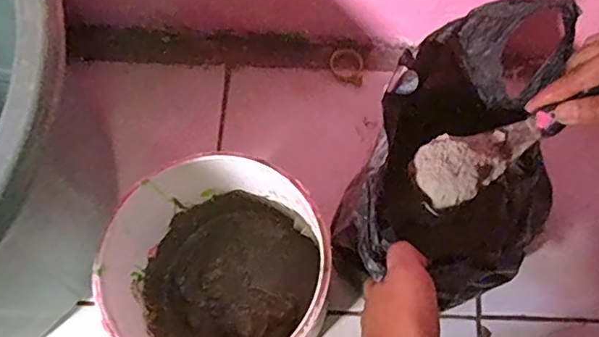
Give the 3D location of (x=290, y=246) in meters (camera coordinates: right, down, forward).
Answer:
(-0.010, 0.082, 0.591)

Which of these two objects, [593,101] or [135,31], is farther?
[135,31]

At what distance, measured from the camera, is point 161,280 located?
585 millimetres

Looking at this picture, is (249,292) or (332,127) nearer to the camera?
(249,292)

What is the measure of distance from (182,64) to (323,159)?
21.6cm

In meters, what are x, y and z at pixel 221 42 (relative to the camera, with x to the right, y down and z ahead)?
(-0.097, -0.158, 0.713)

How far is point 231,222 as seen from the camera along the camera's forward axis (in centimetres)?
60.4

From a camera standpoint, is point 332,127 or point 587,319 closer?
point 587,319

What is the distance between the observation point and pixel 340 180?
2.116 feet

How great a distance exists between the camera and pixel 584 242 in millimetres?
602

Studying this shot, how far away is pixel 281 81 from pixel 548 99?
13.85 inches

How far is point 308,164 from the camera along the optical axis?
0.662 metres

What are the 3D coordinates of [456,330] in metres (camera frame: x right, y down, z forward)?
(0.168, 0.174, 0.578)

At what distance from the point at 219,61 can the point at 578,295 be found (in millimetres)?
503

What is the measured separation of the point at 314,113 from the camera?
68.5 cm

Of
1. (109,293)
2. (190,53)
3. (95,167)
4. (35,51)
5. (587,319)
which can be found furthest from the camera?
(190,53)

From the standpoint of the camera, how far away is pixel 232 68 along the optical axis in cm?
70.4

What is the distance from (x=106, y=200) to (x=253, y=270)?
18.4cm

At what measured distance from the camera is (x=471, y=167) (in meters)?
0.402

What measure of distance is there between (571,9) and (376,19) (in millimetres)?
273

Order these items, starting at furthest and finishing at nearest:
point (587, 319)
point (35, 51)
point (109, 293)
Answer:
point (587, 319), point (109, 293), point (35, 51)

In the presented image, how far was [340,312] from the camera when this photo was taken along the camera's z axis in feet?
1.962

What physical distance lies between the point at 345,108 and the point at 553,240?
0.286m
